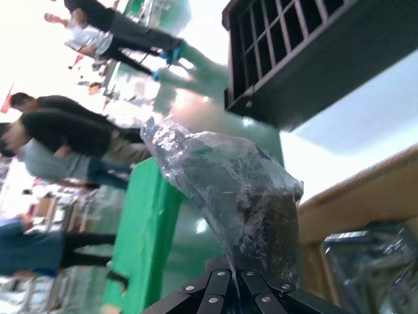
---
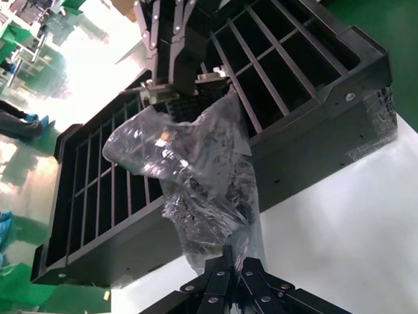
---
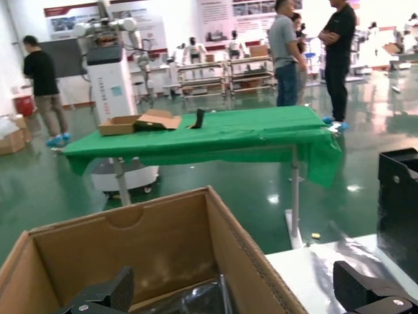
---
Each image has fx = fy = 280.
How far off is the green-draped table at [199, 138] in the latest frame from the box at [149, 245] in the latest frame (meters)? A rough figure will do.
0.9 meters
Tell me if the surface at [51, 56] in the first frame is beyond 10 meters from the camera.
no
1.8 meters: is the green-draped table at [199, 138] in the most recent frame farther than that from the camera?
no
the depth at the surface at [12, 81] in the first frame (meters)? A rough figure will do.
5.7 meters
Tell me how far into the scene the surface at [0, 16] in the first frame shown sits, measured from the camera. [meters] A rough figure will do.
5.5 meters
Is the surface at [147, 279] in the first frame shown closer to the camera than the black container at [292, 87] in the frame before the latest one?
no
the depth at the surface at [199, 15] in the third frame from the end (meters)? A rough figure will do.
3.6 meters
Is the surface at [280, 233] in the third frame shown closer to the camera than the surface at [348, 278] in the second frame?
no
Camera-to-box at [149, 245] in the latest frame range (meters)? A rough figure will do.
0.4 meters
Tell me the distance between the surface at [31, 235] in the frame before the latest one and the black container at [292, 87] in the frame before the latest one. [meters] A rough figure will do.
2.7 meters
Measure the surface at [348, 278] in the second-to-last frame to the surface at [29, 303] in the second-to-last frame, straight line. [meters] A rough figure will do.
1.1 meters
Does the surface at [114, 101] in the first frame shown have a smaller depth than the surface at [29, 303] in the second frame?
no
